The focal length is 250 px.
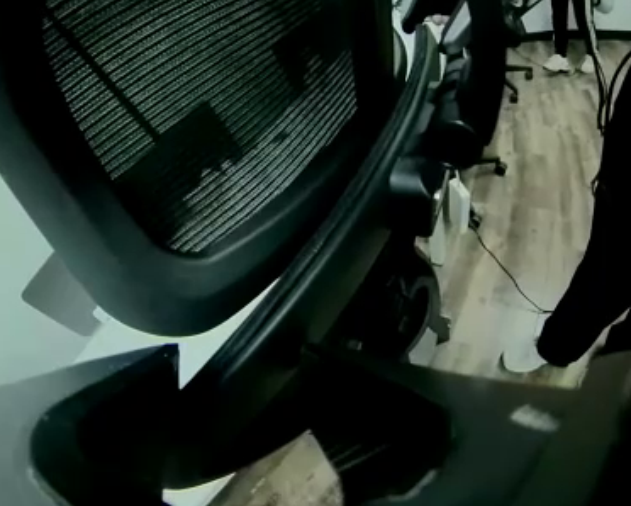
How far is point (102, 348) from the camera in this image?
20.52 inches

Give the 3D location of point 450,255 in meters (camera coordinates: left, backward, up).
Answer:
(-0.593, -1.141, -0.018)

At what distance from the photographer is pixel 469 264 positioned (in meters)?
1.095

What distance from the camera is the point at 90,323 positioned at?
52.3 cm

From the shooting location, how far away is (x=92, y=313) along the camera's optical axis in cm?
52.1

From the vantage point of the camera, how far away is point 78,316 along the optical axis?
0.492 m

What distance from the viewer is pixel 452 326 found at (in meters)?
0.993

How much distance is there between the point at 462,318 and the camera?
996 mm

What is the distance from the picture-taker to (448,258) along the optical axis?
1136mm

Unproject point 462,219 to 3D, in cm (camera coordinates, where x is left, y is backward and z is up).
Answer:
(-50.6, -87.5, 10.2)

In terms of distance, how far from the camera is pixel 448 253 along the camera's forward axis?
1.149 meters
